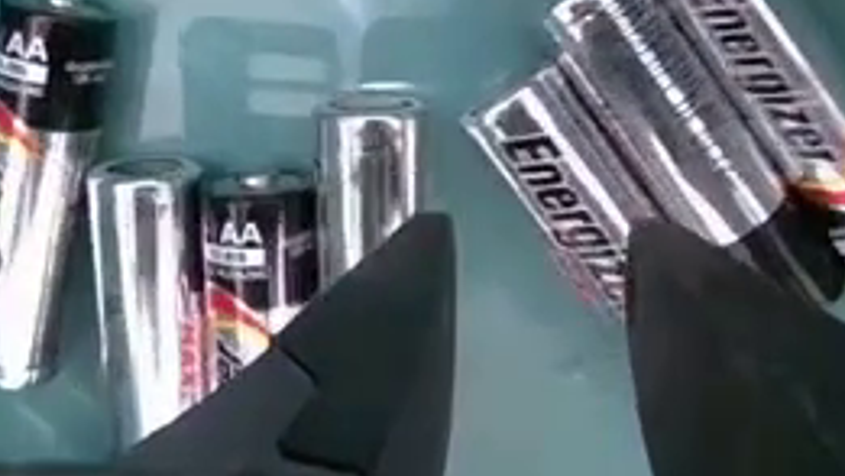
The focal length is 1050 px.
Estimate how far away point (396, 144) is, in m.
0.13
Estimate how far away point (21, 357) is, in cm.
13.3
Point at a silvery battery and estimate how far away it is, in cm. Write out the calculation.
Location: (370, 160)
Endpoints: (318, 186), (419, 186)
Apparent span = 419 - 318 = 101 px
True span ~ 1.2 cm
Distance = focal length * true span / apparent span = 1050 * 1.2 / 101 = 12.5 cm
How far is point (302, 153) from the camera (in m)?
0.14
